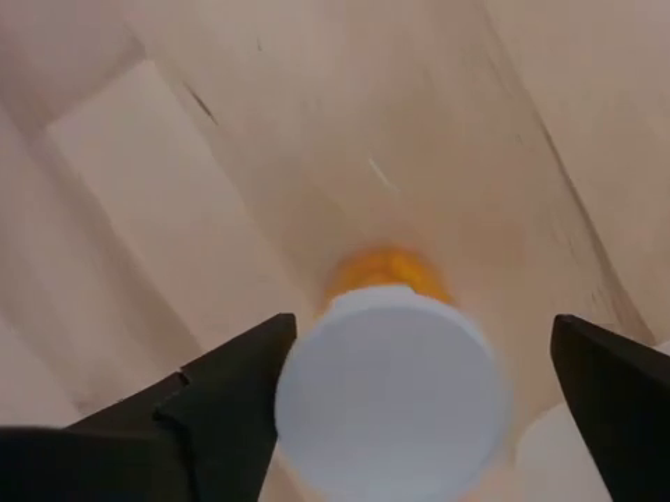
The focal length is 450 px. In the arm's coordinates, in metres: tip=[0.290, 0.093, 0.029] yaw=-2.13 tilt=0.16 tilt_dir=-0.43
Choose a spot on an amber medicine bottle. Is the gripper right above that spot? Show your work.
Amber medicine bottle: pixel (391, 398)
Where the gripper would land: (432, 331)
Error right in the image ≈ -0.010 m
Error up in the image ≈ 0.003 m
Image right, in the arm's axes = (cos(yaw), sin(yaw)) = (cos(-2.13), sin(-2.13)) = (-0.531, -0.848)
Image up, in the arm's axes = (-sin(yaw), cos(yaw)) = (0.848, -0.531)
Move = error right · image right + error up · image up = -0.010 · (-0.531, -0.848) + 0.003 · (0.848, -0.531) = (0.008, 0.007) m
Goal = tip + move = (0.290, 0.093) + (0.008, 0.007) = (0.298, 0.100) m
Length of the move = √(0.008² + 0.007²) = 0.011 m
Lined up (within 0.02 m)? 0.011 < 0.02, so yes
